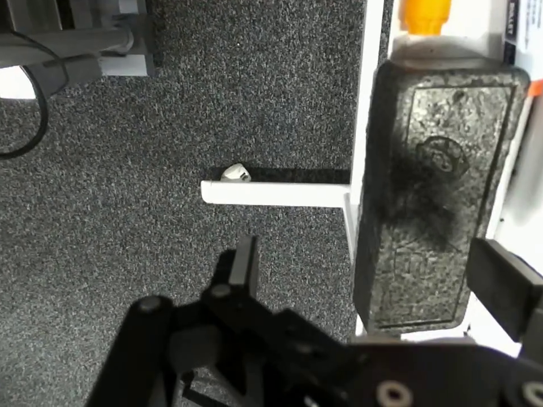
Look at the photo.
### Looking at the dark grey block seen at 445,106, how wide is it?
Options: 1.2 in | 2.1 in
2.1 in

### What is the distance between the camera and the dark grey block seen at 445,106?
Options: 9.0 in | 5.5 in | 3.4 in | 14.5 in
5.5 in

